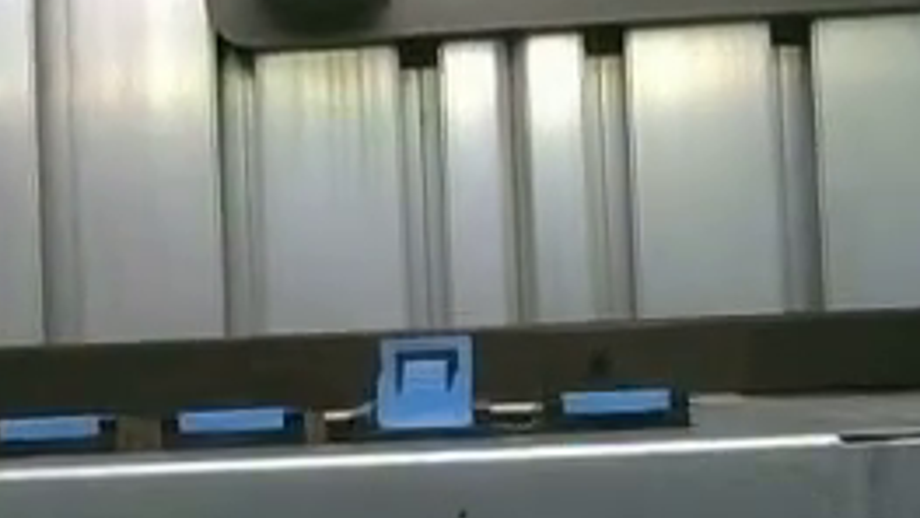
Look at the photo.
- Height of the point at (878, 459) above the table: 0.166 meters
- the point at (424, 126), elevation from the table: 0.000 meters
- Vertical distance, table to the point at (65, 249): 0.000 meters
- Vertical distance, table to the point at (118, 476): 0.167 meters
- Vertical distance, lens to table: 0.292 meters
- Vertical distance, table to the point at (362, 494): 0.167 meters
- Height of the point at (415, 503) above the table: 0.167 meters
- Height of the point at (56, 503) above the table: 0.167 meters
